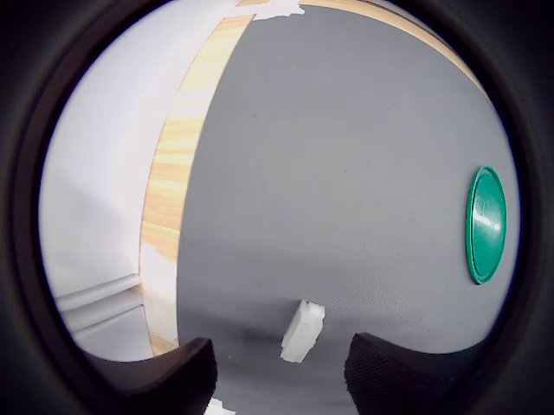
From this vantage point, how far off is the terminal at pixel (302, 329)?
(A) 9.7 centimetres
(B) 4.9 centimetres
A

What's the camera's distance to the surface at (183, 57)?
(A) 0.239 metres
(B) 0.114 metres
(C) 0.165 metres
B

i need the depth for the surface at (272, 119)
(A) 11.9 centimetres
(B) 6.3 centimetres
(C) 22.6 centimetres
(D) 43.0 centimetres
A

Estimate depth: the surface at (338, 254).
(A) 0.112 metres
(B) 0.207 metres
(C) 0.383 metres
A

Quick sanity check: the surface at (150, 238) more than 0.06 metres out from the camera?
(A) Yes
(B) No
A

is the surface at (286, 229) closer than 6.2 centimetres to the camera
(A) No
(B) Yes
A

